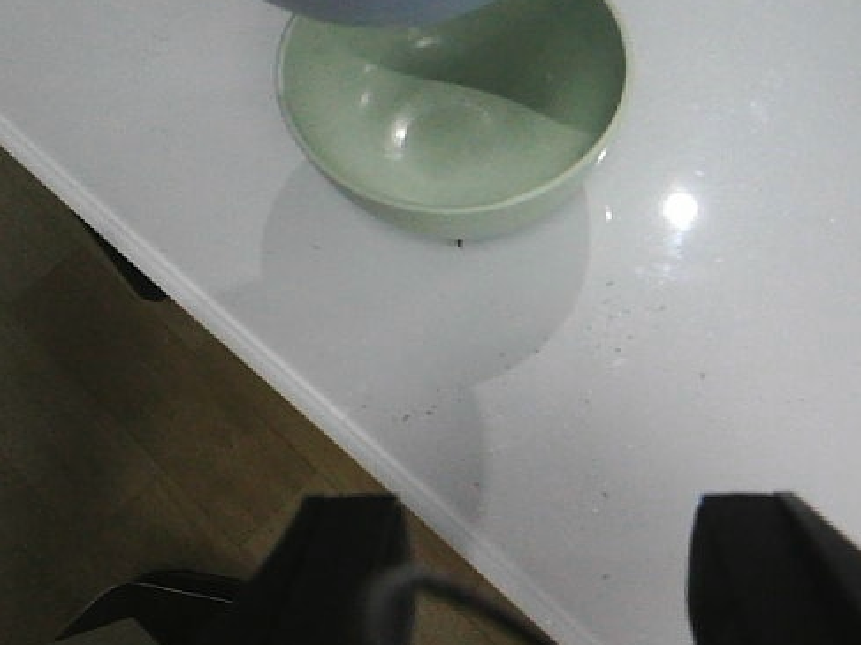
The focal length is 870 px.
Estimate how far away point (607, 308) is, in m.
0.35
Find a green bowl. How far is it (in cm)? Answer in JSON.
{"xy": [462, 126], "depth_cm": 37.5}
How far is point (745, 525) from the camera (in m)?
0.10
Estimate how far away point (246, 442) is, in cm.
104.0
